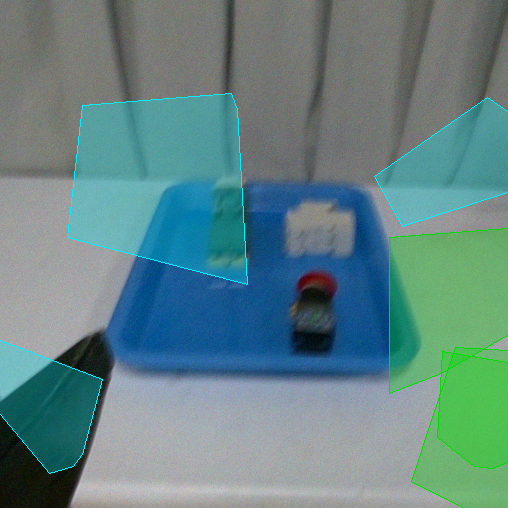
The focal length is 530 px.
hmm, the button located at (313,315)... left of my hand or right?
right
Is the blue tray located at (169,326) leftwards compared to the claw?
Yes
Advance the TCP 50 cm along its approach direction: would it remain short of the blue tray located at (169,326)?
No
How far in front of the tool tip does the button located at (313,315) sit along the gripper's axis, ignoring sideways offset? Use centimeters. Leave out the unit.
28.2
